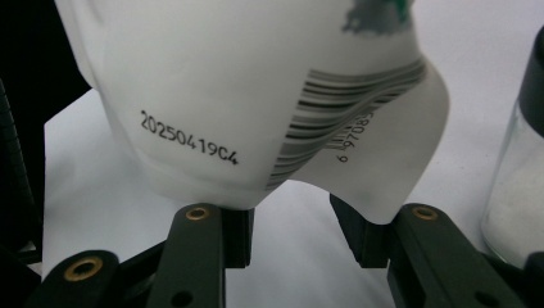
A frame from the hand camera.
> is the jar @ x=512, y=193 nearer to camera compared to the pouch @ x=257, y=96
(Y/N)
N
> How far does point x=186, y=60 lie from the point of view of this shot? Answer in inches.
Depth: 2.0 inches.
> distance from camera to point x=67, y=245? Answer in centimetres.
Depth: 19.2 centimetres.
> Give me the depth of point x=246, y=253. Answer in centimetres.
About 8.0 centimetres from the camera.
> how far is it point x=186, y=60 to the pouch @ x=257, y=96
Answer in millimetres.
Approximately 15 millimetres.
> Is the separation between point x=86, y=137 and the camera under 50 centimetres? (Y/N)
Y
